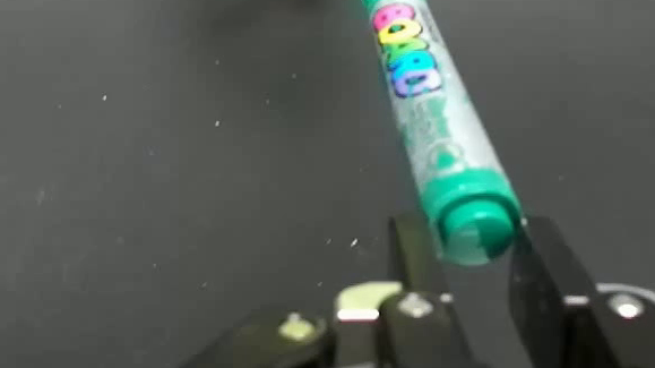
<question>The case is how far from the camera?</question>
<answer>No case in view, so I can't say.</answer>
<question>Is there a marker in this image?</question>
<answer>Yes.</answer>
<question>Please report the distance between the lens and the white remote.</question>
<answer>I don't see the white remote anywhere in the frame.</answer>
